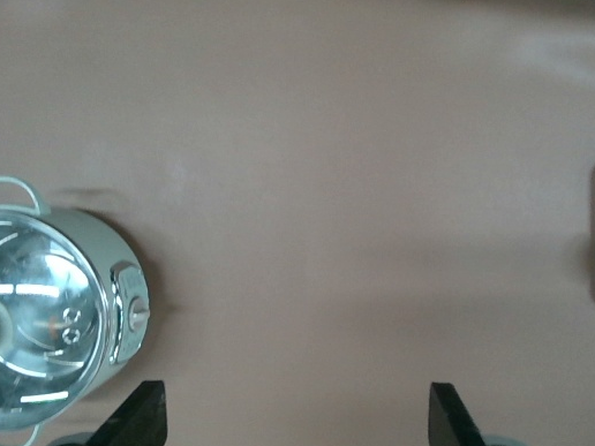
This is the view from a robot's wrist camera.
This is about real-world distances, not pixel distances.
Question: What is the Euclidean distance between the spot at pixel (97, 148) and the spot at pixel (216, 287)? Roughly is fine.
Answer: 25 cm.

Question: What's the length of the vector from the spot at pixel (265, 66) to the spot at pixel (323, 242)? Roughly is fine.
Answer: 25 cm.

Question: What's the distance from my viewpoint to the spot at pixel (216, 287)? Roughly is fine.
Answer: 62 cm.

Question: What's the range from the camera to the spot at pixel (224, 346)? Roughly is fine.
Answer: 62 cm.

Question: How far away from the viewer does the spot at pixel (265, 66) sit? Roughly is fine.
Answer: 62 cm.

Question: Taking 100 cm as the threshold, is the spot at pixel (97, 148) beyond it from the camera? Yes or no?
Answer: No.

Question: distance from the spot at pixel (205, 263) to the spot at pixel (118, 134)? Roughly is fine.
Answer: 21 cm.

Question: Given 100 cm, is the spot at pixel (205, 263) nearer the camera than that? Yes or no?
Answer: Yes.

